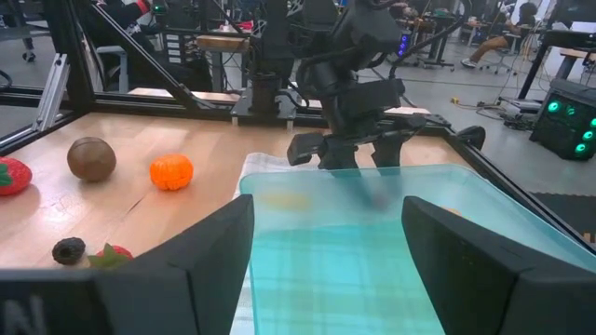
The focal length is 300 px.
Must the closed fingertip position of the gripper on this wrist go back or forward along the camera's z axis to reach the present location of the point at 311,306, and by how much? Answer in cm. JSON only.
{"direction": "forward", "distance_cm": 13.8}

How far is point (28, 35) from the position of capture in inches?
138.53

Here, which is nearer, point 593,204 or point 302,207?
point 302,207

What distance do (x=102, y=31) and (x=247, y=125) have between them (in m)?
0.305

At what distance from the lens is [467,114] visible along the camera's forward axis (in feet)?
10.610

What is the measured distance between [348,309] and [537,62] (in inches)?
160.52

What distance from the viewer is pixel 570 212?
1.754 m

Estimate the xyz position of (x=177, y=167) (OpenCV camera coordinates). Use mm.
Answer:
(-148, 3, 371)

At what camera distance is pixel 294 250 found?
0.302 m

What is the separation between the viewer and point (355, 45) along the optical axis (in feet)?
1.109

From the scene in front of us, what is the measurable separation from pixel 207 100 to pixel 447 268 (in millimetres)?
604

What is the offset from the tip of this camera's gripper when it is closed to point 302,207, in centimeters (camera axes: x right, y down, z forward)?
(-0.5, 2.7, 21.4)

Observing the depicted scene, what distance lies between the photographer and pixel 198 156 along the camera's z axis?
1.521ft

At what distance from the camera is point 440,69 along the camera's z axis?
477.6 centimetres

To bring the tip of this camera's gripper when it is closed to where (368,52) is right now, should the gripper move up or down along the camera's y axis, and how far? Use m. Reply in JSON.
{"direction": "up", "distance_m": 0.144}

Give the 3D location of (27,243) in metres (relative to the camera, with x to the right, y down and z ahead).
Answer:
(-0.258, 0.076, 0.286)

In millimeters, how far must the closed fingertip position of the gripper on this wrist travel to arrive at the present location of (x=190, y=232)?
50

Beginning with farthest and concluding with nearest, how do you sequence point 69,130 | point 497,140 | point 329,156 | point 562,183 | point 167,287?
point 497,140
point 562,183
point 69,130
point 329,156
point 167,287

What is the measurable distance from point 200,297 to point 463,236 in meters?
0.064

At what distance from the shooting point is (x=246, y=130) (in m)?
0.562

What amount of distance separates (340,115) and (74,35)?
50.7cm

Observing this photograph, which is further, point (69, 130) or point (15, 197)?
point (69, 130)

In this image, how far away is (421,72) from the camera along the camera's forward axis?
182.75 inches

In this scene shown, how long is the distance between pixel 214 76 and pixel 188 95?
4.407 ft

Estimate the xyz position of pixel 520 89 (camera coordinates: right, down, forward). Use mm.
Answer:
(2731, -912, 3648)

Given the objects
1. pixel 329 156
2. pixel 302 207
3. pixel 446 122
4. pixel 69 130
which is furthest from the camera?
pixel 446 122

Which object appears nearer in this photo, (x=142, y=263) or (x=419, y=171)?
(x=142, y=263)
